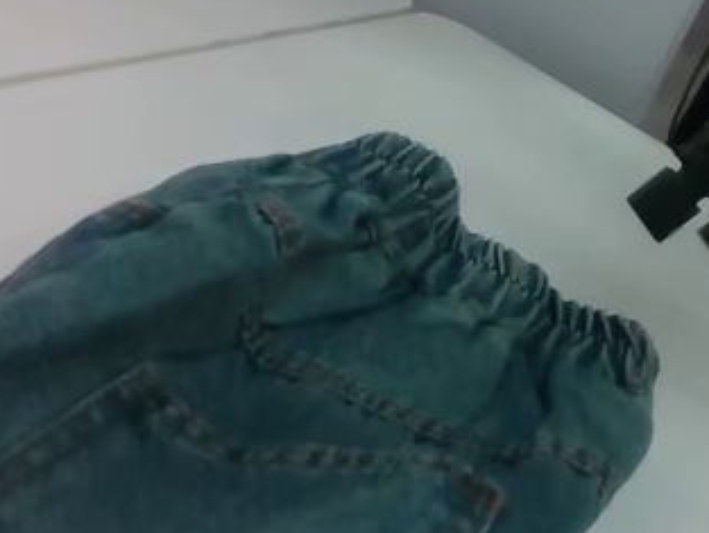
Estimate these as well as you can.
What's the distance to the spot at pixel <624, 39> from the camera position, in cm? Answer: Around 81.4 cm
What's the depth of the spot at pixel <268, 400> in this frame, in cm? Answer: Around 39.8 cm
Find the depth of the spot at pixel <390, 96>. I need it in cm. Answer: Around 66.9 cm
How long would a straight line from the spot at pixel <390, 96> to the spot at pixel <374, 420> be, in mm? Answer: Around 295 mm
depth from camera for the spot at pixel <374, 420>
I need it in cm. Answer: Around 40.3 cm
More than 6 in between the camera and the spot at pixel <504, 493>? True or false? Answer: True
